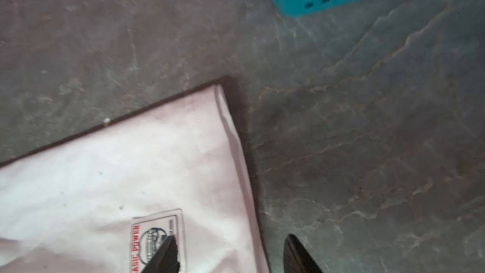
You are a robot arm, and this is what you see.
1. Would you agree or disagree with calling it a mistake to say the small sewn label at (x=158, y=226) is left of the gripper from the camera's view?
Disagree.
2. If a hook dragged the white cloth at (x=31, y=257) horizontally until it lined up with the picture's centre, would it move left or right?
Right.
